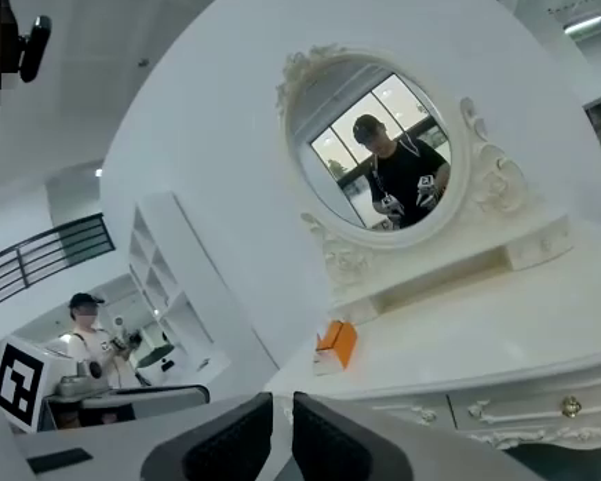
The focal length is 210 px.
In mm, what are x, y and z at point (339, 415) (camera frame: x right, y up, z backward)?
(17, -69, -65)

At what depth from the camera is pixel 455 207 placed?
53.0cm

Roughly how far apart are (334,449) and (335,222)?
2.348 feet

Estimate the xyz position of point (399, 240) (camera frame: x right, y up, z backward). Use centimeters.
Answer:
(30.9, 0.8, -63.5)

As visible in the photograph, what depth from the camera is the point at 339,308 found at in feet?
2.462

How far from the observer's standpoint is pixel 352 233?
2.359ft

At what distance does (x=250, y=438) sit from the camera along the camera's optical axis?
0.061m

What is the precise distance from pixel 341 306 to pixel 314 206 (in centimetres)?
38.6

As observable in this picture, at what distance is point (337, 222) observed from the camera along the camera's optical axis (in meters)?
0.744

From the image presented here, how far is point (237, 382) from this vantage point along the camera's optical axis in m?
1.054

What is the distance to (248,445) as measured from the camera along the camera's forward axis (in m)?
0.059

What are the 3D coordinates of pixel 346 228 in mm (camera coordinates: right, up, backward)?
(160, 45, -728)

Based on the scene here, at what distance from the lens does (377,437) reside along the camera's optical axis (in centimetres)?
4.9

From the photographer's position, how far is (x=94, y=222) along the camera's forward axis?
7.389ft
